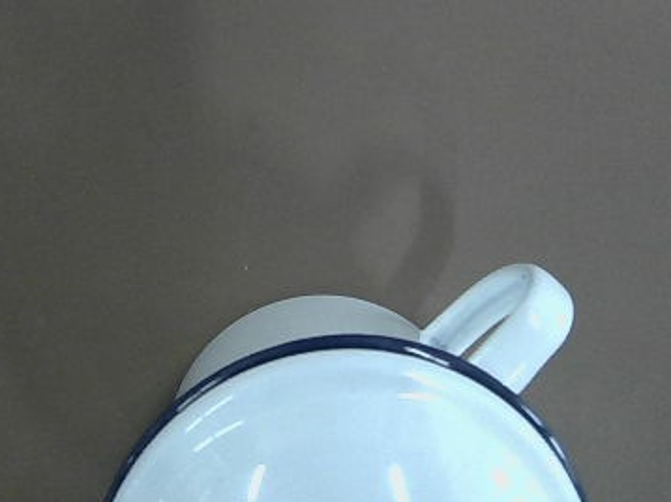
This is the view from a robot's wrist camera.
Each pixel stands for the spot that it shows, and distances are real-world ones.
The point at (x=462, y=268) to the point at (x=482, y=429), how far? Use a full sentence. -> The point at (x=482, y=429) lies at a distance from the point at (x=462, y=268) of about 10.6 cm.
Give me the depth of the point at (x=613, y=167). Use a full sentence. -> In this image, the depth of the point at (x=613, y=167) is roughly 28.5 cm.
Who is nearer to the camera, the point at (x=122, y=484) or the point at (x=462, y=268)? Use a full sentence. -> Looking at the point at (x=122, y=484) and the point at (x=462, y=268), the camera sits closer to the point at (x=122, y=484).
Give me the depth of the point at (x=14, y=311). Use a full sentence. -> From the viewpoint of this photo, the point at (x=14, y=311) is 27.7 cm away.
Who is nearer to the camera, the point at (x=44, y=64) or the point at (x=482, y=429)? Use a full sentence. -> Out of the point at (x=44, y=64) and the point at (x=482, y=429), closest to the camera is the point at (x=482, y=429).
